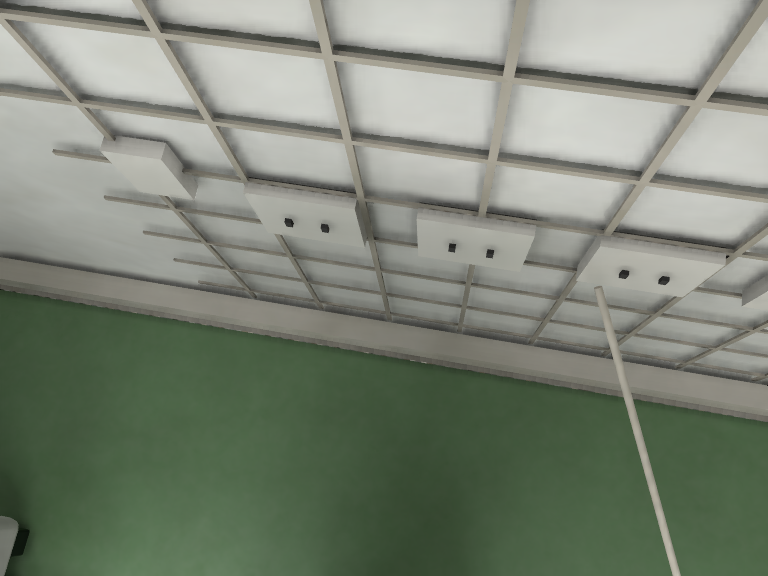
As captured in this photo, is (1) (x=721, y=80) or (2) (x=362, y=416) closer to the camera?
(1) (x=721, y=80)

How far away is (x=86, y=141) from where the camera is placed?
1.607 meters

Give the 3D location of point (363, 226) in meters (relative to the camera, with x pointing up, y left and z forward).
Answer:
(0.152, 0.051, 1.734)

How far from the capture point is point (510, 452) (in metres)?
2.735

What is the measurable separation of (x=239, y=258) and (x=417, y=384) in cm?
92.9

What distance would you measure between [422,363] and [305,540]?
0.820 meters

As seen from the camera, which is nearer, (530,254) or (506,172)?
(506,172)

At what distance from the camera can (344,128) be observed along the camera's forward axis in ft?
4.141

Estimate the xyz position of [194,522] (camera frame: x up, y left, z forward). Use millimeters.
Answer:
(-914, 739, 2736)

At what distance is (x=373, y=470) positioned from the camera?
2748mm

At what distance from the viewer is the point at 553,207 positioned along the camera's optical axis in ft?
4.859

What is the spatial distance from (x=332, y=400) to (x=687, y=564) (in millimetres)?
1463

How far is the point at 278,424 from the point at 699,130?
210.5cm

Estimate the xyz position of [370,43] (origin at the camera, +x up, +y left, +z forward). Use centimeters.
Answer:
(36.3, 2.0, 104.1)

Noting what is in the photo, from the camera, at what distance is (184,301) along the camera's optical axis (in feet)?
9.283

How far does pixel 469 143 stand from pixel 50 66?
2.507ft

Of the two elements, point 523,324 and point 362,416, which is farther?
point 362,416

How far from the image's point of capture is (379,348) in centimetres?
283.8

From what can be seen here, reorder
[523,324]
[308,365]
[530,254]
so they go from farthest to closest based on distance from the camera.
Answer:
[308,365], [523,324], [530,254]

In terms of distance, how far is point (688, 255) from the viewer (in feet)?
4.888

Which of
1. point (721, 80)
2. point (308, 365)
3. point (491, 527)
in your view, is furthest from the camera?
point (308, 365)

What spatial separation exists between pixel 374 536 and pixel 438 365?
2.312 ft

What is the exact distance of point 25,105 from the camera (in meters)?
1.479
